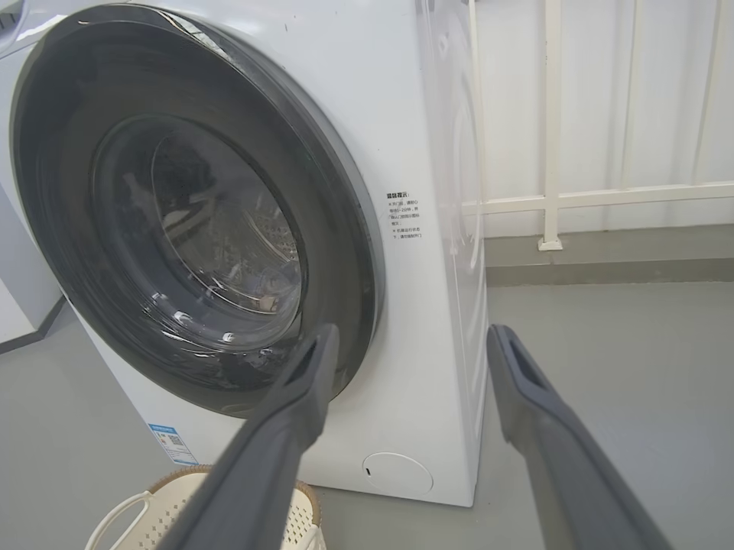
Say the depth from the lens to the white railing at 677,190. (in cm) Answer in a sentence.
The white railing at 677,190 is at a depth of 90.2cm.
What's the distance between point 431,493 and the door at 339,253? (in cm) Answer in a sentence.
Point 431,493 and the door at 339,253 sit about 37.9cm from each other.
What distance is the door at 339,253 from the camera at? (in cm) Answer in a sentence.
The door at 339,253 lies at roughly 34.6cm from the camera.
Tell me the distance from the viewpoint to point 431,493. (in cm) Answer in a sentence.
The z-distance from the camera to point 431,493 is 50.6cm.
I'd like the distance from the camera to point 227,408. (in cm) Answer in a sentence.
Seen from the camera, point 227,408 lies at a depth of 50.1cm.
